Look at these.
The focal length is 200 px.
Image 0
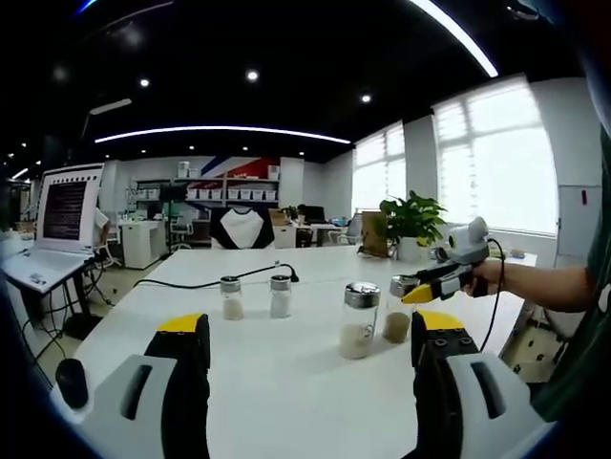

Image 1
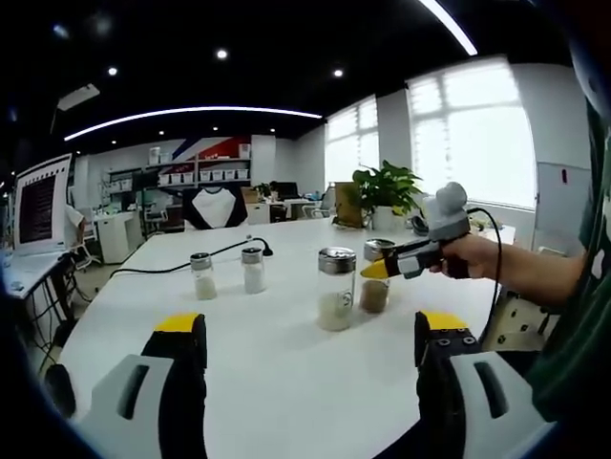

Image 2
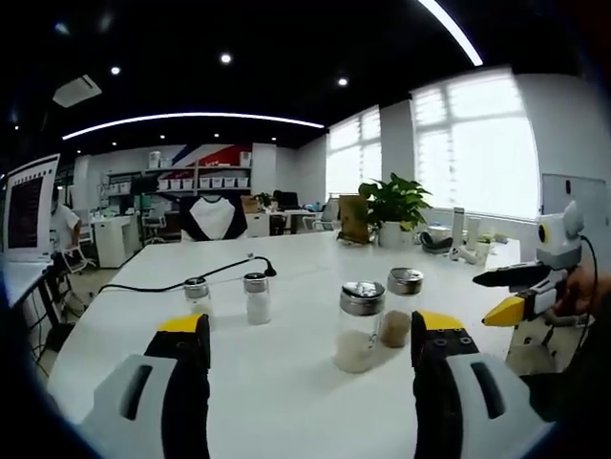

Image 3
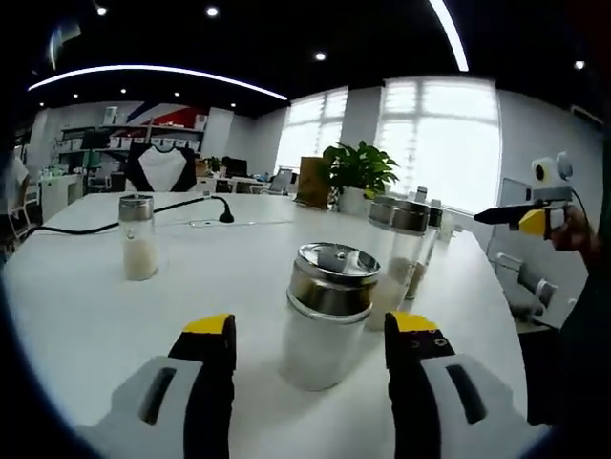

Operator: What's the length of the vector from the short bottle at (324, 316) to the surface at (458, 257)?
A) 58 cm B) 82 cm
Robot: A
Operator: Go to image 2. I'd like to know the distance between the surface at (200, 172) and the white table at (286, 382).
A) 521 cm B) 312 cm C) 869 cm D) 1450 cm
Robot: A
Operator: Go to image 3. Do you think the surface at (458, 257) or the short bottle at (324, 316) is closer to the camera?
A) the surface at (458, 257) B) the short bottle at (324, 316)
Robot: B
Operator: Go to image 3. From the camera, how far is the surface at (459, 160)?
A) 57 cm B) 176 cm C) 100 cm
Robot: B
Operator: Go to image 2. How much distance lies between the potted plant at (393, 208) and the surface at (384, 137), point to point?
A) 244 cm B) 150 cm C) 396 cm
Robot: A
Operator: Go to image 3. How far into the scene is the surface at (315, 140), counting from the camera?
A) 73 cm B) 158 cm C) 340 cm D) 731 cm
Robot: C
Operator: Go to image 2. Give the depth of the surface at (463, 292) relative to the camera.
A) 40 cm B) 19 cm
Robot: A
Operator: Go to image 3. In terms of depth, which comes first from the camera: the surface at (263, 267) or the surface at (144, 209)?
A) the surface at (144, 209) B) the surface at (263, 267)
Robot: A
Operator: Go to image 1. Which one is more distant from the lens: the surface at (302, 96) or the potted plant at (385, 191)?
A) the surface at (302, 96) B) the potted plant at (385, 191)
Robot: A
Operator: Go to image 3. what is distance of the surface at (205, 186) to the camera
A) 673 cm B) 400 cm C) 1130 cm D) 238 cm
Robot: D
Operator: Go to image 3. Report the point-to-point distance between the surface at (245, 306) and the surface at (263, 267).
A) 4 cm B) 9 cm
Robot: B
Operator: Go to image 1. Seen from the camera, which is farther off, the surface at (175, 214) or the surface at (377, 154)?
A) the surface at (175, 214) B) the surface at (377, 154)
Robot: A
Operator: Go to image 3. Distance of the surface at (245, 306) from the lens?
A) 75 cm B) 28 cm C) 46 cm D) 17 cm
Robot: D
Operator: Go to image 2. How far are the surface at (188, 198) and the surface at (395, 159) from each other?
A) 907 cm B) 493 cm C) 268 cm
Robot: C
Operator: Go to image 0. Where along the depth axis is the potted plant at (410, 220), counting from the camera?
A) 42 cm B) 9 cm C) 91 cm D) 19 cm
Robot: C
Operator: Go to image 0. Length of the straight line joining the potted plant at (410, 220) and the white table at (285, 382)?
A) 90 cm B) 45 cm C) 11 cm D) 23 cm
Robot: A
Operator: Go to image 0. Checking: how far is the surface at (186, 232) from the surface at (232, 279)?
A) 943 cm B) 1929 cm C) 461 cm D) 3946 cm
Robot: C
